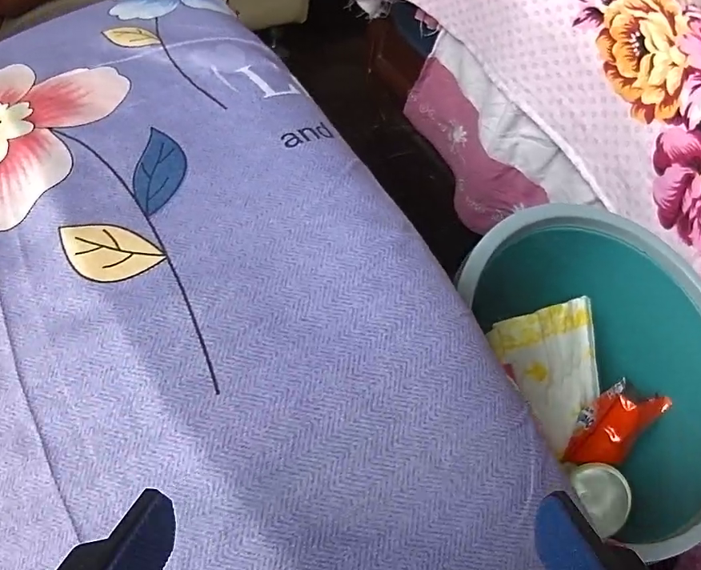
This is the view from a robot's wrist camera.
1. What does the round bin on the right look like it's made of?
Smooth plastic
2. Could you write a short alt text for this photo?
Purple floral fabric next to a teal bin holding an orange wrapper and other bits of rubbish.
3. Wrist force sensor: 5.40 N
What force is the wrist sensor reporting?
The wrist sensor is reporting 5.40 N.
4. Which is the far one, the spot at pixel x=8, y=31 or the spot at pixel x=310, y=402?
The spot at pixel x=8, y=31
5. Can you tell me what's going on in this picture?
A gripper is held over a purple, flower-patterned fabric surface, beside a teal bin with a few discarded items in it and a pink floral cloth.
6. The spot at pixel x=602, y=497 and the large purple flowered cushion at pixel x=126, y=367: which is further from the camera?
The spot at pixel x=602, y=497
